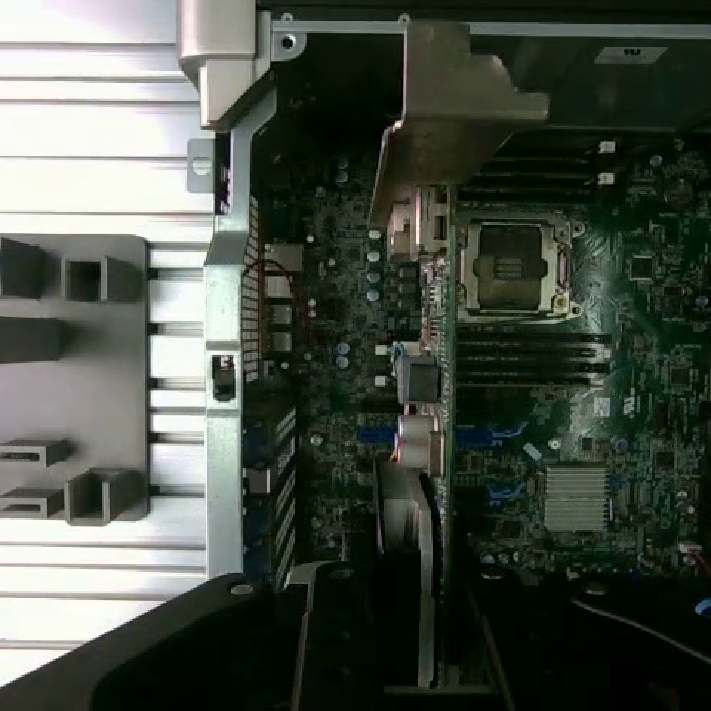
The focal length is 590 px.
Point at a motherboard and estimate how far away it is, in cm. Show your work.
Pixel: (578, 425)
Opposite edges: (276, 362), (708, 362)
Size in the image = 708 - 276 = 432 px
Actual size: about 29.9 cm
Distance from the camera = focal length * actual size / size in the image = 590 * 29.9 / 432 = 40.8 cm
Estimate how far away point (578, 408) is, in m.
0.404
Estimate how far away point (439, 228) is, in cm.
13.4
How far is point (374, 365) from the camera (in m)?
0.400
